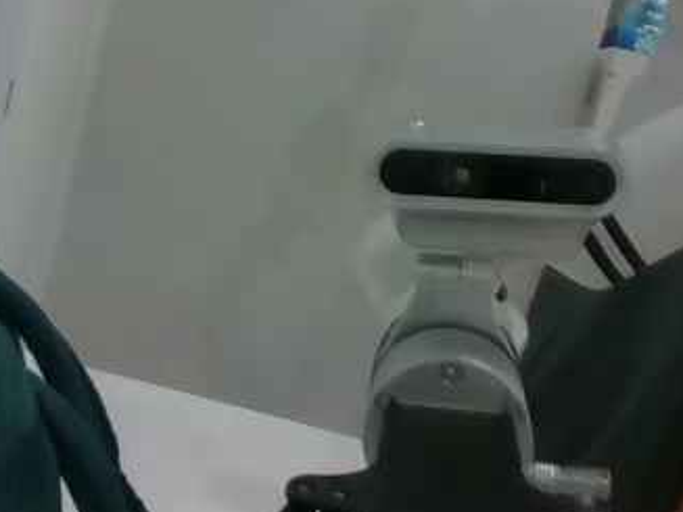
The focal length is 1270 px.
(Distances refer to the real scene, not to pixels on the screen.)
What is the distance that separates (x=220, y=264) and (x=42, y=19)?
50.4 cm

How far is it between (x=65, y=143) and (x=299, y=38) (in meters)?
0.361

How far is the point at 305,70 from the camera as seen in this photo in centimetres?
179.3

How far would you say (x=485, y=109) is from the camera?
1823 millimetres

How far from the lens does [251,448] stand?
2.739ft

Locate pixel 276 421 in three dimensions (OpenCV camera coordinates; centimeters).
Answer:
(-4.6, 11.6, 90.6)

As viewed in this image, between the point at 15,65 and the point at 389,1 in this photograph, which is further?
the point at 389,1

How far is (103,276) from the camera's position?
1811 mm

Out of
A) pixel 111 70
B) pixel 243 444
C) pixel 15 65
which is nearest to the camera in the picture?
pixel 243 444

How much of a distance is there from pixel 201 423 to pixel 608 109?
1.129 m

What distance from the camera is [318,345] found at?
1.851m

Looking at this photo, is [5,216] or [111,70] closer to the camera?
[5,216]

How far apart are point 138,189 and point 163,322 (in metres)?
0.197

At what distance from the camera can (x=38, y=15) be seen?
143.3 cm

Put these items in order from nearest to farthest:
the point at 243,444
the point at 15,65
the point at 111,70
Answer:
the point at 243,444 → the point at 15,65 → the point at 111,70

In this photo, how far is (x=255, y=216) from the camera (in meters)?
1.816

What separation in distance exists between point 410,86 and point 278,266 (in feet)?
1.044

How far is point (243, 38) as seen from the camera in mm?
1782

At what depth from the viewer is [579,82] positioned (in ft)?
6.007

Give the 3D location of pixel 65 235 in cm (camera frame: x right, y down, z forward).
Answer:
(-39.4, -2.9, 180.1)

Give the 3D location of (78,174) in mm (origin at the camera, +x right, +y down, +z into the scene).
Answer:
(-375, -115, 1791)

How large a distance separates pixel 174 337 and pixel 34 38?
55.2 centimetres
